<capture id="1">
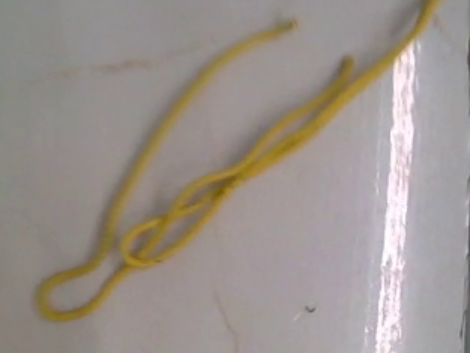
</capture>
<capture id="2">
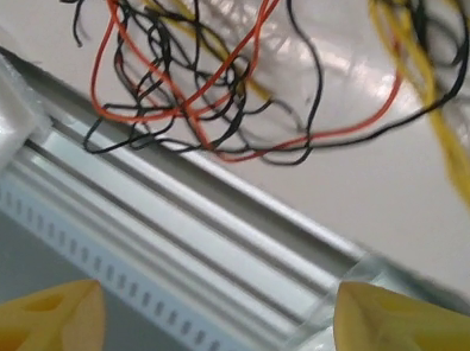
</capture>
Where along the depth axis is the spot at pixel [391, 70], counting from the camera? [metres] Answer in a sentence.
The spot at pixel [391, 70] is at a depth of 0.167 metres.
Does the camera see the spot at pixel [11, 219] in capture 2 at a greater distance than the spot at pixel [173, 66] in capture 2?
yes
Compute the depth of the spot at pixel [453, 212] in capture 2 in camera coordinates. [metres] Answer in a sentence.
Judging by eye, the spot at pixel [453, 212] in capture 2 is 0.184 metres from the camera.
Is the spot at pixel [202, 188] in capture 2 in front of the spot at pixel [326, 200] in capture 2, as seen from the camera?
no
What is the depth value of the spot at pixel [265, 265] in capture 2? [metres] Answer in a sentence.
The estimated depth of the spot at pixel [265, 265] in capture 2 from the camera is 0.251 metres.
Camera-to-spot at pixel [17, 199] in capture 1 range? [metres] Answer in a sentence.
The distance from the camera to the spot at pixel [17, 199] in capture 1 is 0.185 metres.
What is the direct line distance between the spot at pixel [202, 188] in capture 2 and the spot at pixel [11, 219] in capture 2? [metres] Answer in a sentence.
In the real scene, the spot at pixel [202, 188] in capture 2 and the spot at pixel [11, 219] in capture 2 are separated by 0.196 metres, point to point.
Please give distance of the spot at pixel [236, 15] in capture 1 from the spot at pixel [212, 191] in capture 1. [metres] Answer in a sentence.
The 3D distance between the spot at pixel [236, 15] in capture 1 and the spot at pixel [212, 191] in capture 1 comes to 0.058 metres.
